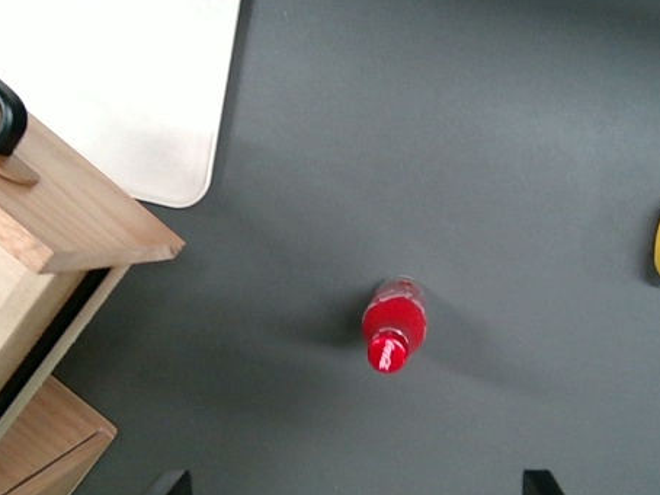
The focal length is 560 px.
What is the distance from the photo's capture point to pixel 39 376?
15.09 inches

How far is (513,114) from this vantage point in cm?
52.6

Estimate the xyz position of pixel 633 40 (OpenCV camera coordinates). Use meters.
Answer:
(0.279, -0.192, 0.503)

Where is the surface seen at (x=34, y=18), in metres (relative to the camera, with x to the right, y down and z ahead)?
(-0.287, -0.223, 0.593)

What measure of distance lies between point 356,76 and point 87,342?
398mm

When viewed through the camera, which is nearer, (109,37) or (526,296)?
(526,296)

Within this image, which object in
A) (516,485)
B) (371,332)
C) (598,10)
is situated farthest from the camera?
(516,485)

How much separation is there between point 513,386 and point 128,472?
0.435m

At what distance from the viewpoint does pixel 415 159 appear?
54.5 centimetres

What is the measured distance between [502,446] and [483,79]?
368 millimetres

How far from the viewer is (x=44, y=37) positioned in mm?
593

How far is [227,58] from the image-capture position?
564 millimetres

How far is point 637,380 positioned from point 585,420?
0.066m

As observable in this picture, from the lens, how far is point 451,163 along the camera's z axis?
21.26 inches

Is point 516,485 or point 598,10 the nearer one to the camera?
point 598,10

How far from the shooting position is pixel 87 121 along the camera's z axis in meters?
0.594

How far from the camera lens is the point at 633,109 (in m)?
0.508

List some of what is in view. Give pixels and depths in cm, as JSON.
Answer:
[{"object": "bottom drawer", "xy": [18, 479], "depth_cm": 49.5}]
